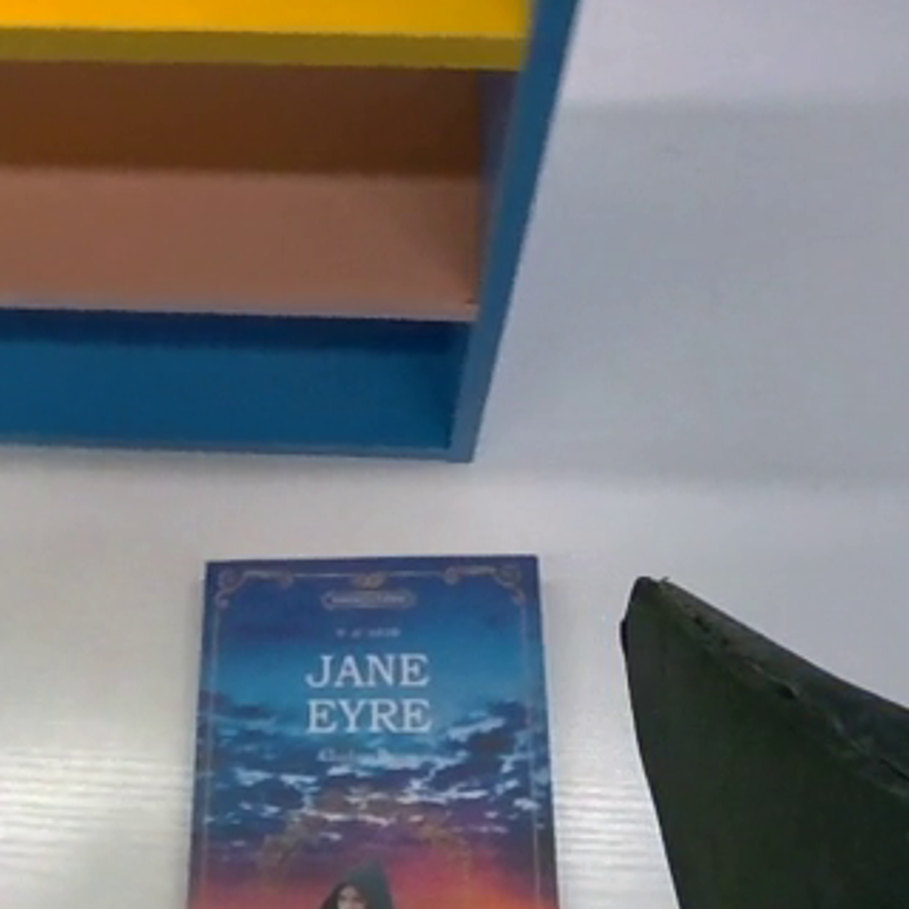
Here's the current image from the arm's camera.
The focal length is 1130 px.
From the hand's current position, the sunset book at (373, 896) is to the right.
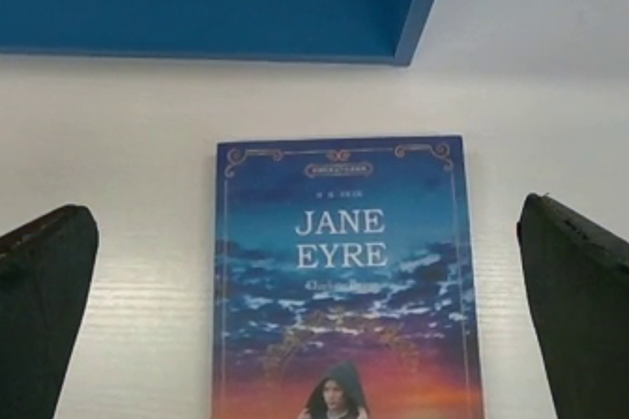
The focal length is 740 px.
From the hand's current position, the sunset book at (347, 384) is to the right.
